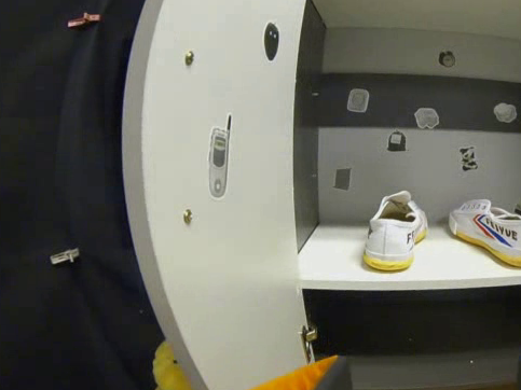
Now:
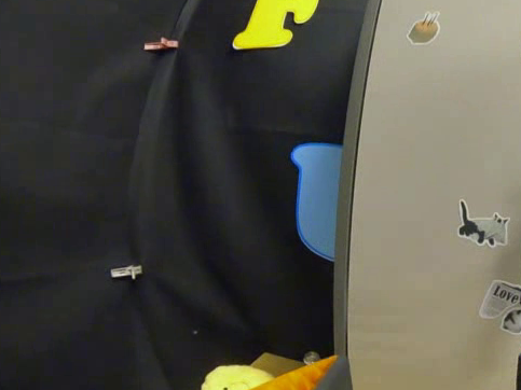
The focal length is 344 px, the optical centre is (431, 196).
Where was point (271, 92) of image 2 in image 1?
hidden
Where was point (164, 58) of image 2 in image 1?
[86, 33]
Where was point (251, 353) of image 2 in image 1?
hidden
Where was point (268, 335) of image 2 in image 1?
hidden
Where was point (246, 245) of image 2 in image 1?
hidden
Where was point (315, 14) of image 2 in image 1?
out of view
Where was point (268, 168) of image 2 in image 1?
hidden
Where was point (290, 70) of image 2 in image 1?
hidden
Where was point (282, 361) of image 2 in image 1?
hidden
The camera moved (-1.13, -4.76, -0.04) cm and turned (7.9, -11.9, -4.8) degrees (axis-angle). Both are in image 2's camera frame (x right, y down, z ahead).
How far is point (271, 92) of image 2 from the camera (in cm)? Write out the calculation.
Match in image 1: hidden, so can't triangulate
Depth by eye ≈ 73.5 cm
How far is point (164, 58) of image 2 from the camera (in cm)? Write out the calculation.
Match in image 1: (86, 33)
Lens distortion: too large to triangulate
Depth by eye ≈ 68.0 cm
